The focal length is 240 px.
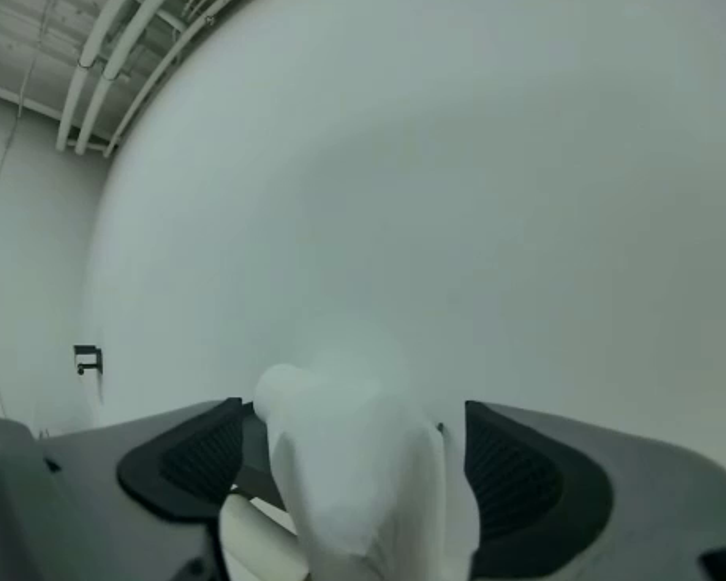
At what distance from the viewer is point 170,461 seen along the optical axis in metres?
0.040

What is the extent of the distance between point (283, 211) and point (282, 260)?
0.174ft

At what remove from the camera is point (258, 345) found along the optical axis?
0.222m

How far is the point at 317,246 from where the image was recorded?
0.207 metres

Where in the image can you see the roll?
(363, 507)

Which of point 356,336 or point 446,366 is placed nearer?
point 446,366

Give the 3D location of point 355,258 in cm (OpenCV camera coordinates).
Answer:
(-0.6, -2.5, 19.0)

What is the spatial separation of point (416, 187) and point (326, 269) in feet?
0.324

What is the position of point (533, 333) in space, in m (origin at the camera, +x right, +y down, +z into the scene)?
(0.107, 0.027, 0.132)

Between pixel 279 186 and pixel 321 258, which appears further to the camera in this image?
pixel 279 186

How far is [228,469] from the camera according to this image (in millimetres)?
68

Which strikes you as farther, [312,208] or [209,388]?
[209,388]

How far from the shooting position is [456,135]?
166mm

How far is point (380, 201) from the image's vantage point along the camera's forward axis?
187 mm

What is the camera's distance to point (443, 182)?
0.167 metres

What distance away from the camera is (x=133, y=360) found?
39.1 cm

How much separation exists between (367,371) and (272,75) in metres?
0.455

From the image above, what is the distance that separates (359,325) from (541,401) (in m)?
0.135
